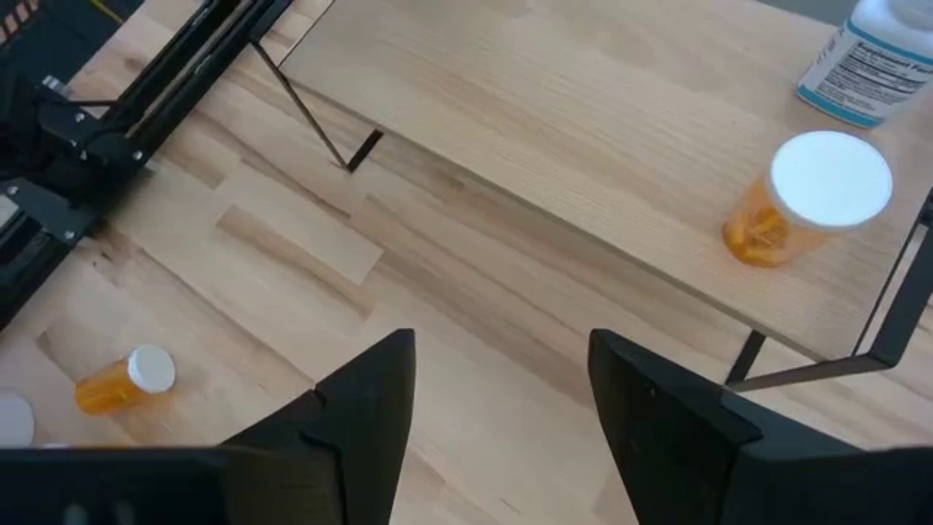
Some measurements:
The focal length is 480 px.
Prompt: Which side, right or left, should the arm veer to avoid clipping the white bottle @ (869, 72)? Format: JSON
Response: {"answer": "left"}

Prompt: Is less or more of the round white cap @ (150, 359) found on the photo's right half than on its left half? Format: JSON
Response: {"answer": "less"}

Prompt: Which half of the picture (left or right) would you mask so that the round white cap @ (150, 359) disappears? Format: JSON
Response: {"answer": "left"}

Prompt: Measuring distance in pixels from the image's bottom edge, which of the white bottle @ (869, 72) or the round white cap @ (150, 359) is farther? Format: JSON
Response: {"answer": "the white bottle"}

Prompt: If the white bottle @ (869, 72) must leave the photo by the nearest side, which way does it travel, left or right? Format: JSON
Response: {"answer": "right"}

